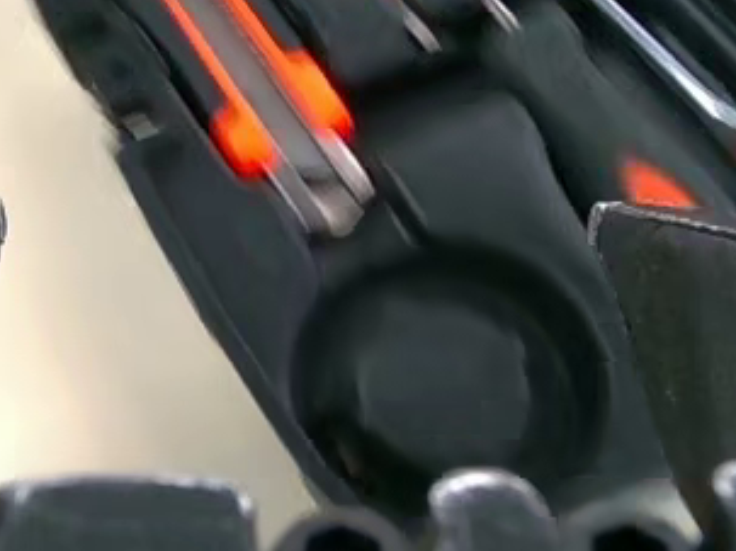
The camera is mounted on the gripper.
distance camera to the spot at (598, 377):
7.2 in.
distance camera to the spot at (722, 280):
3.3 in.
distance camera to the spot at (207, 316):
7.1 in.
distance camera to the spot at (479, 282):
7.6 in.
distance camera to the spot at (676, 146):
8.3 in.
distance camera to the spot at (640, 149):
8.0 in.
